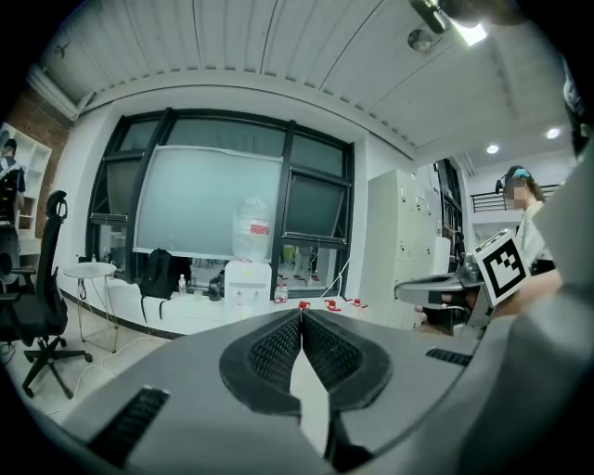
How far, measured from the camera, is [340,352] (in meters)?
0.06

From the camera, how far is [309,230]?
1694 mm

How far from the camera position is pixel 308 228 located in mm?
1686

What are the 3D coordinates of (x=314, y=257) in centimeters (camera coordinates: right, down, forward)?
(19.4, 24.5, 180.8)

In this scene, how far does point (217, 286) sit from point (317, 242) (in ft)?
3.79

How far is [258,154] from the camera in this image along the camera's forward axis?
1460mm

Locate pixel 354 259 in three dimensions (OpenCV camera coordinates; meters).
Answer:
(0.665, 0.251, 1.630)

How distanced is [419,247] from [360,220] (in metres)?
0.71

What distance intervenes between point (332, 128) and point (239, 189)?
1.44 metres

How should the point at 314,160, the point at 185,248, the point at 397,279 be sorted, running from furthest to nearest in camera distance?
1. the point at 314,160
2. the point at 185,248
3. the point at 397,279

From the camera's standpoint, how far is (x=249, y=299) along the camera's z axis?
879 mm

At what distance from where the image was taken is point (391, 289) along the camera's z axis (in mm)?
1076

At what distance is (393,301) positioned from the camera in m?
1.09

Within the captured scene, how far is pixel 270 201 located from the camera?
1507 mm

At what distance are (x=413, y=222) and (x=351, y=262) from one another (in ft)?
2.75

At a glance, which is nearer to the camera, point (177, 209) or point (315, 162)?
point (177, 209)

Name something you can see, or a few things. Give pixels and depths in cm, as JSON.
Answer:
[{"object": "dispenser", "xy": [247, 282], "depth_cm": 84.7}]

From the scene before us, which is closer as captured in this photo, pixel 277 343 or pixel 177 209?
pixel 277 343
